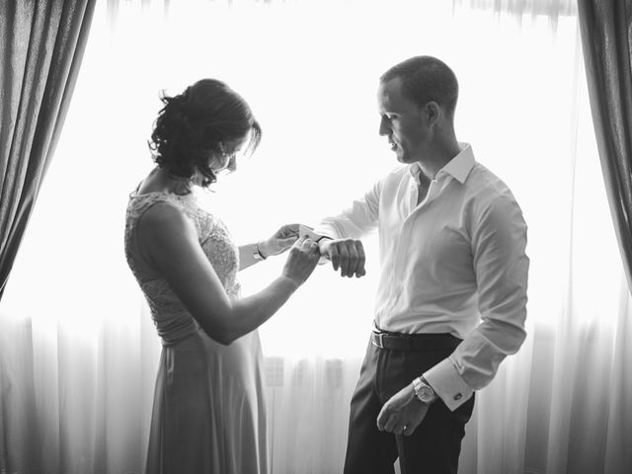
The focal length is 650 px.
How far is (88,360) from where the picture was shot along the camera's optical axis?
2801mm

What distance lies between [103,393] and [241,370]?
1318 millimetres

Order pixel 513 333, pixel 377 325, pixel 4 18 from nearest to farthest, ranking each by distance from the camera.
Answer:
pixel 513 333, pixel 377 325, pixel 4 18

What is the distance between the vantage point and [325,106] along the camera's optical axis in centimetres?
273

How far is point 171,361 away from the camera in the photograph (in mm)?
1737

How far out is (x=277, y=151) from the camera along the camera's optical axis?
2.74 meters

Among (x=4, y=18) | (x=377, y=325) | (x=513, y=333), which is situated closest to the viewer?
(x=513, y=333)

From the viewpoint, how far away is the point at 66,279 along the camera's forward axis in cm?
277

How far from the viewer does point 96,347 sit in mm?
2797

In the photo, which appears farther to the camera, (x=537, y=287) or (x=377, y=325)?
(x=537, y=287)

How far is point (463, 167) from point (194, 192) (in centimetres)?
76

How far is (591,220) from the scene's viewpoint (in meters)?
2.92

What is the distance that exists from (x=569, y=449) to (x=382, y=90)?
2.06 metres

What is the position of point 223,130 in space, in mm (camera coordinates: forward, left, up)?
(1663, 235, 270)

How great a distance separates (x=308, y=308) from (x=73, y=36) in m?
1.45

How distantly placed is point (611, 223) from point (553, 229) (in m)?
0.31

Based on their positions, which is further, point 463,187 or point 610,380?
point 610,380

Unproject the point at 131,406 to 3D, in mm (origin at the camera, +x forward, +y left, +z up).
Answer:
(2828, 797, -733)

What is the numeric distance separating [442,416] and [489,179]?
668 mm

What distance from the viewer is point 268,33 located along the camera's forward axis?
270 cm

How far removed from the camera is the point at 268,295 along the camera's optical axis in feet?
5.53

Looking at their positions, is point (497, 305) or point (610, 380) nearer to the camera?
point (497, 305)

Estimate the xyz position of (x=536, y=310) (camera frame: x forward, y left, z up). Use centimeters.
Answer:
(288, -97, -32)
